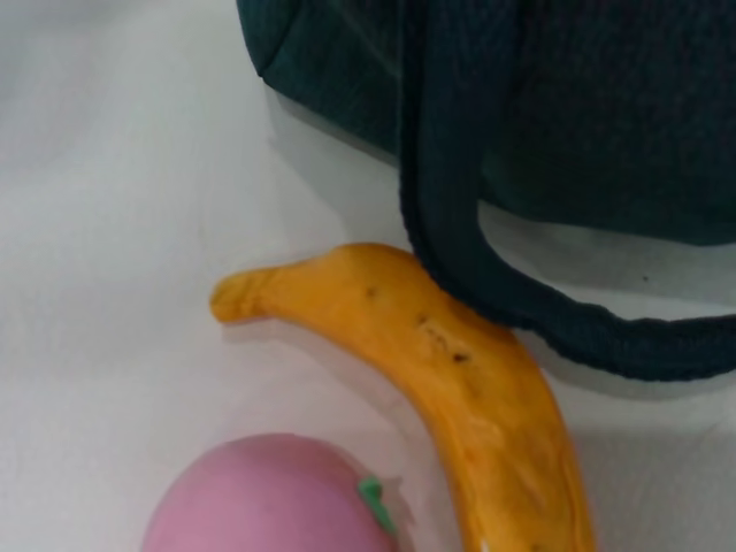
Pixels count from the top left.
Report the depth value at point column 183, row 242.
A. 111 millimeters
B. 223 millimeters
B.
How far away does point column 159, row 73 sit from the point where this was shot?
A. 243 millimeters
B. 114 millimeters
A.
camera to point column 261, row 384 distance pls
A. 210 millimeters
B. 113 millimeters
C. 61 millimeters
A.
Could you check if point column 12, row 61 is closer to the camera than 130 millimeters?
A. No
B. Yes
A.
